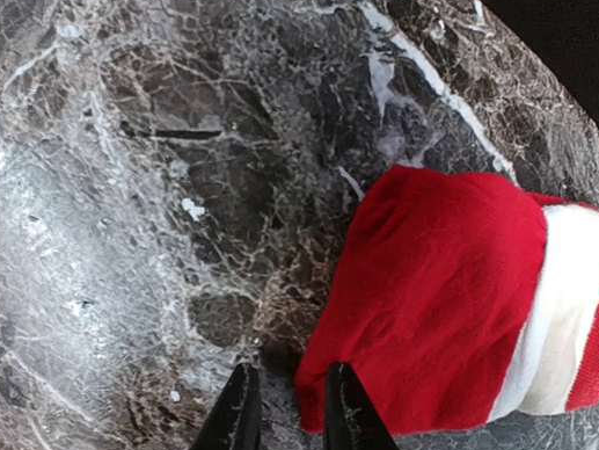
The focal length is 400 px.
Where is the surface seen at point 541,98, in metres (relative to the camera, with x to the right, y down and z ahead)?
(0.095, -0.048, 0.131)

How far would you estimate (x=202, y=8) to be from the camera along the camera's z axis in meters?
0.098

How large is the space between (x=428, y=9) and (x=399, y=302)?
9.7cm

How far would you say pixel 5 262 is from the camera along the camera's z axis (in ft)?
0.284

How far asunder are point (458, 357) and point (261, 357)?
2.19 inches

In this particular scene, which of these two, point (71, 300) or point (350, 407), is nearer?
point (350, 407)

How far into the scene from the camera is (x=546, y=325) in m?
0.110

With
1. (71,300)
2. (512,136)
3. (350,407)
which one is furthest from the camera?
(512,136)

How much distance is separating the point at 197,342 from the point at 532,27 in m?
0.156

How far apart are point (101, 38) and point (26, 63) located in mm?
23

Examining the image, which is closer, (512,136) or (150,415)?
(150,415)

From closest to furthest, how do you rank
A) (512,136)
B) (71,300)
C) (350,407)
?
(350,407) < (71,300) < (512,136)

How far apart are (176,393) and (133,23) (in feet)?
0.337

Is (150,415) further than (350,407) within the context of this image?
Yes

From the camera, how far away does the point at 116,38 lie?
0.092m

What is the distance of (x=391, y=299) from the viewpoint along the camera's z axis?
87 mm

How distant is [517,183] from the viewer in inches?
5.00

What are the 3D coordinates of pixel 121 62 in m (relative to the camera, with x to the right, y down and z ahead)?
(-0.048, -0.043, 0.093)

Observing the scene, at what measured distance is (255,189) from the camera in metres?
0.104

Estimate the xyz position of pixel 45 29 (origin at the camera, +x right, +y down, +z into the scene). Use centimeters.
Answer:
(-7.1, -5.4, 8.6)

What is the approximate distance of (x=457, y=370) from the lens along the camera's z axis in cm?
10.5

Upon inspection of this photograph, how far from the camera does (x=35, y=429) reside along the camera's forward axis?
3.50 inches

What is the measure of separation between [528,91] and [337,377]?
0.407 ft
